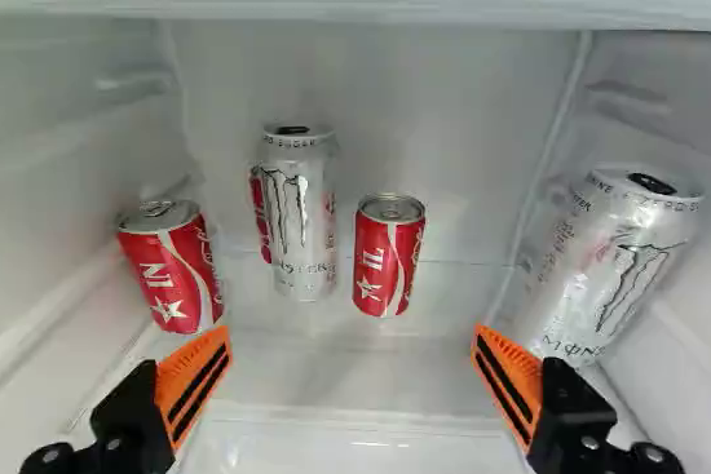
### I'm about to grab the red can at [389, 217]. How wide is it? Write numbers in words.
Five centimetres.

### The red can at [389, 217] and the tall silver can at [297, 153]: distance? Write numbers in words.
Eight centimetres.

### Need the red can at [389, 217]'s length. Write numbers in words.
Eleven centimetres.

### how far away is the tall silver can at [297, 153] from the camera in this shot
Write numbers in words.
Twenty-two centimetres.

